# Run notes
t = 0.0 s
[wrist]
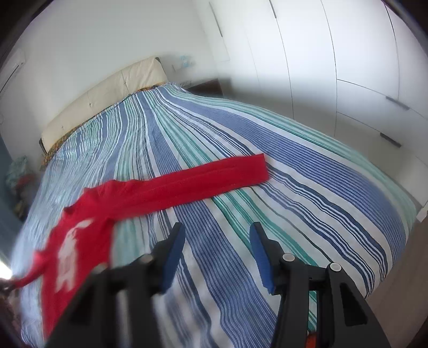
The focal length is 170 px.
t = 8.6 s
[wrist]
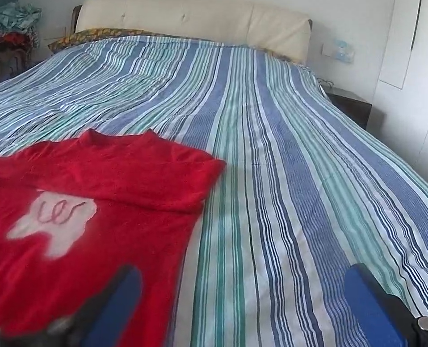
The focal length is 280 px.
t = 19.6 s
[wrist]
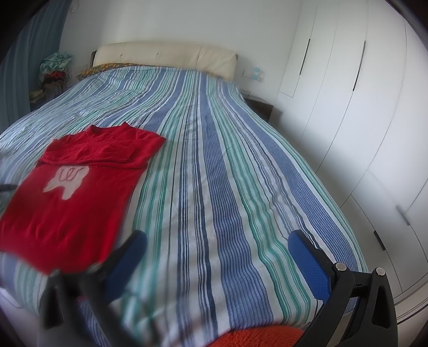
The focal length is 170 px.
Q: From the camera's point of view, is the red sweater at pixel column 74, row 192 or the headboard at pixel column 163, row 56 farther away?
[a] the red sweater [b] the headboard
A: b
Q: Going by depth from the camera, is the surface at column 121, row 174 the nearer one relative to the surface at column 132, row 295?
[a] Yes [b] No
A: b
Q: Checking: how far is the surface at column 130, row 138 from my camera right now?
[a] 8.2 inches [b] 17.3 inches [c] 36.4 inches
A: b
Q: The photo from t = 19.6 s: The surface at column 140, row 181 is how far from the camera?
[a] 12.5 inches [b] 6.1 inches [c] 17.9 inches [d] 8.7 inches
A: a
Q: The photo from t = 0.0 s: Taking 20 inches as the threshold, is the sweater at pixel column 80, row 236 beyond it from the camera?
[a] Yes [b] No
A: b
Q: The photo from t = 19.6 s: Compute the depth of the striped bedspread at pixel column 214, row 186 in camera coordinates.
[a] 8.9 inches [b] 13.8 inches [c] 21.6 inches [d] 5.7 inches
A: b
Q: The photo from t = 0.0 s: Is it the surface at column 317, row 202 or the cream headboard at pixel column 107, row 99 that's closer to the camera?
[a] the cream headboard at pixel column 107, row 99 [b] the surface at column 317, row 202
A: b
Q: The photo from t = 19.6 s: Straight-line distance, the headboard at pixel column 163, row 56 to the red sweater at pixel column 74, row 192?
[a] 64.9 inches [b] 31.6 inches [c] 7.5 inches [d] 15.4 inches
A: a
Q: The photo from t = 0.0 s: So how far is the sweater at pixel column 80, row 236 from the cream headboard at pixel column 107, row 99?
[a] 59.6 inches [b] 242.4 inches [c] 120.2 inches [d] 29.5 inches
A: a
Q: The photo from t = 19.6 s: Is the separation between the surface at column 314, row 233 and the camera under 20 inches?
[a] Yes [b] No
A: a
